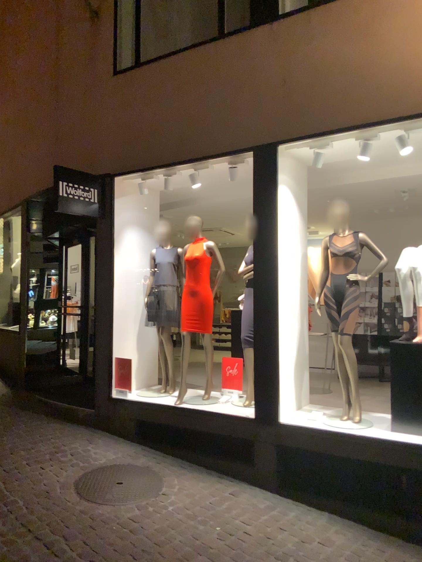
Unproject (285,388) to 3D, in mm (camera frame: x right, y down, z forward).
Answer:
(663, 998, 4094)

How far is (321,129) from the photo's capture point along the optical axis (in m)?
3.80

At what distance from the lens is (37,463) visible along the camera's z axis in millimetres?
3951

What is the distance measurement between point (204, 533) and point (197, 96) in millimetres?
3704

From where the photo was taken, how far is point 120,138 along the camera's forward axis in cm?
495

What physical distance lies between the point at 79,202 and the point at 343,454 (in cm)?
351

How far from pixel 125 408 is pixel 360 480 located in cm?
238

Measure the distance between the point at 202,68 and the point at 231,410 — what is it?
3223 millimetres

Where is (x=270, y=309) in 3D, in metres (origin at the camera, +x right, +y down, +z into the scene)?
(0.53, 0.31, 4.13)

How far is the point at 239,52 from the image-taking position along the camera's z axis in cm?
425

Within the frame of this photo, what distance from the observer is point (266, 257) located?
424cm

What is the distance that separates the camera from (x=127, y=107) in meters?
4.91

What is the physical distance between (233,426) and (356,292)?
1589 millimetres

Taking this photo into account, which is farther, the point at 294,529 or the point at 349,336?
the point at 349,336

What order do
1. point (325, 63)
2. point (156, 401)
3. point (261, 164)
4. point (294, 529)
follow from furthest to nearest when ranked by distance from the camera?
1. point (156, 401)
2. point (261, 164)
3. point (325, 63)
4. point (294, 529)

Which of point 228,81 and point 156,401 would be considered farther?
point 156,401

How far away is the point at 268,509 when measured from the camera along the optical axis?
3512 millimetres

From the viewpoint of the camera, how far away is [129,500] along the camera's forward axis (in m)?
3.49

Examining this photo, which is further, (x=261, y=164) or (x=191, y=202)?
(x=191, y=202)

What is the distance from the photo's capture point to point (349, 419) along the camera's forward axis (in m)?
3.90

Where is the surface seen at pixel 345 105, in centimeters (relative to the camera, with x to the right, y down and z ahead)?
(107, -135, 370)

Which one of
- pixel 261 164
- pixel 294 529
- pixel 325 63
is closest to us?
pixel 294 529

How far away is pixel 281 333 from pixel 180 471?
4.86ft
